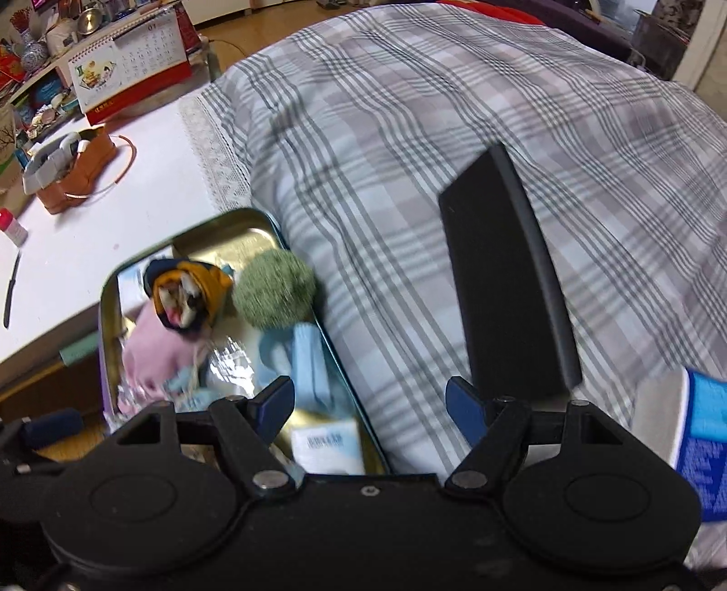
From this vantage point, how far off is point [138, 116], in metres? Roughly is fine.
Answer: Roughly 0.50 m
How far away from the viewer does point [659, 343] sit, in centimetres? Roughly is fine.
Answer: Roughly 19 cm
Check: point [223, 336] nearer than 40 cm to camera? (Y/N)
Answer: Y
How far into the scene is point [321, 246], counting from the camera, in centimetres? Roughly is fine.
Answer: Roughly 27 cm
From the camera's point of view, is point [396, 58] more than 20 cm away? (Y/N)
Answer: Y
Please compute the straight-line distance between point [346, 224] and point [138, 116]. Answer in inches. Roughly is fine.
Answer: Roughly 24 in
